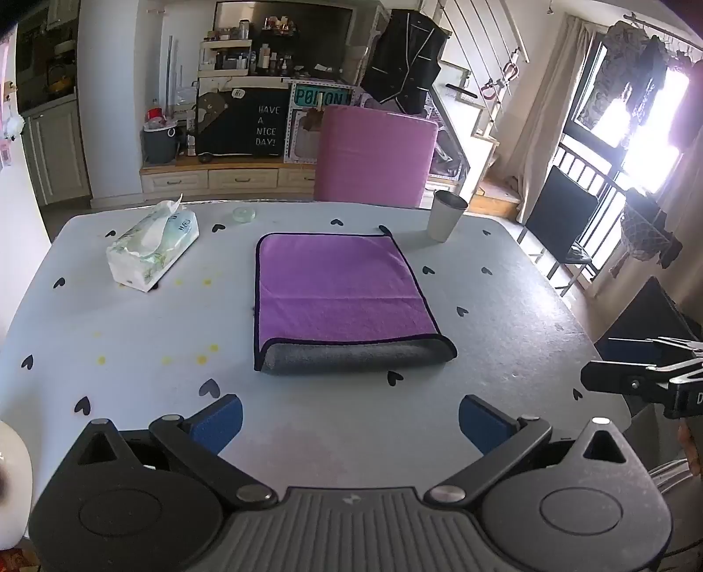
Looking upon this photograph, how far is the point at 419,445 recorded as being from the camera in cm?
40.4

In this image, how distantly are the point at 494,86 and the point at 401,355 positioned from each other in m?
2.421

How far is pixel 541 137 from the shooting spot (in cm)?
233.5

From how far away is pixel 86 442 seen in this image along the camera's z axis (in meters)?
0.068

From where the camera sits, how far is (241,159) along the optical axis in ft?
6.515

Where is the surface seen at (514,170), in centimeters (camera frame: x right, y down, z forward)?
(166.8, -153.2, 278.2)

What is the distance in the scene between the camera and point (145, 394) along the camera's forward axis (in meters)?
0.367

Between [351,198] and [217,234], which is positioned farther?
[351,198]

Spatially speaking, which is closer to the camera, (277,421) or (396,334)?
(277,421)

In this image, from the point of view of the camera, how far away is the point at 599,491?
4.9cm

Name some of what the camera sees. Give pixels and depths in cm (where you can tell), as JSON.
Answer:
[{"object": "pink chair", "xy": [374, 154], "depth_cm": 187.0}, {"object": "pale blue table", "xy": [132, 335], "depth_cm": 41.9}, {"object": "purple towel", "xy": [338, 286], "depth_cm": 56.7}, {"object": "metal cup", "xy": [446, 216], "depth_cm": 68.6}, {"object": "small glass dish", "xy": [244, 214]}, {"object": "tissue pack", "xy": [152, 247], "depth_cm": 46.6}]

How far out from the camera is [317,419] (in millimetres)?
402

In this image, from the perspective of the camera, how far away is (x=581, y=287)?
2.307m

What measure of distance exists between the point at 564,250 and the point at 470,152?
1.146 metres

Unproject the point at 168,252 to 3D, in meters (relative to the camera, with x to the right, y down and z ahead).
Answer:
(-0.310, -0.116, 0.492)

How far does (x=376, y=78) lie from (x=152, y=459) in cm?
220.6

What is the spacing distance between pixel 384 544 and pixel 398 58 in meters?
2.228
